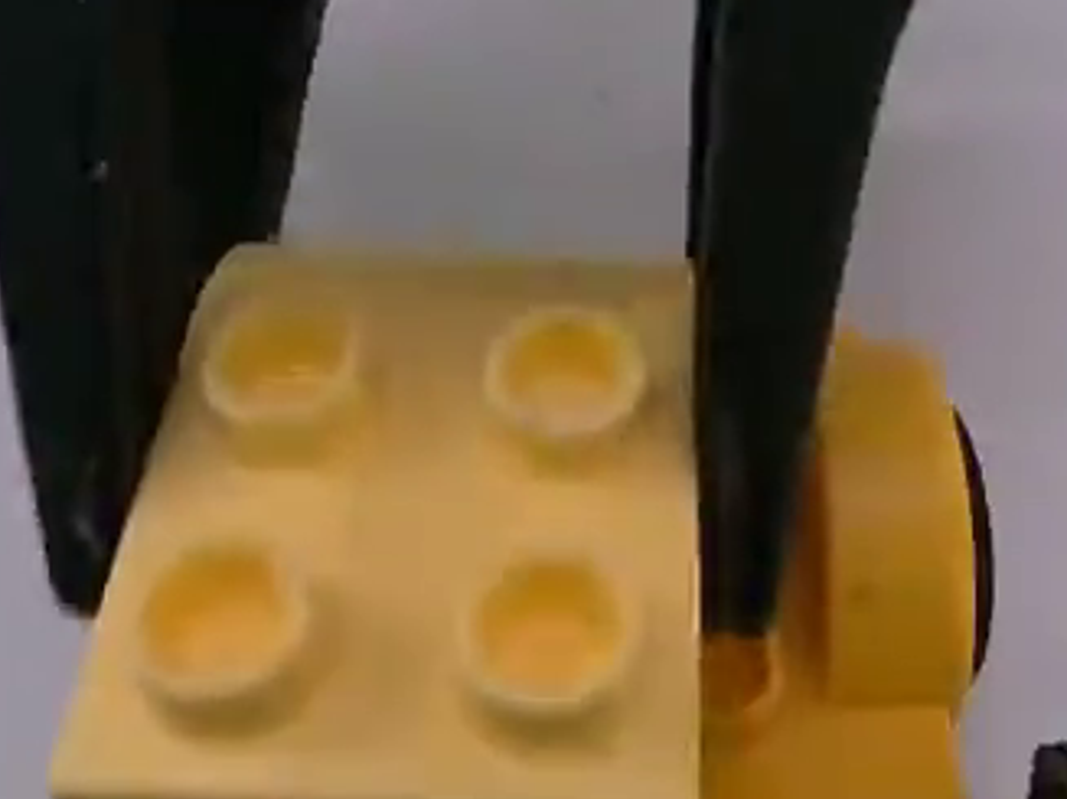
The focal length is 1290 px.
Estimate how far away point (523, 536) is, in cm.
7.3
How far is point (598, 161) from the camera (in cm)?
16.7
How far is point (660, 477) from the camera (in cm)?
7.6
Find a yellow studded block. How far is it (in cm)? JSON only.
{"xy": [389, 686], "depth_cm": 6.8}
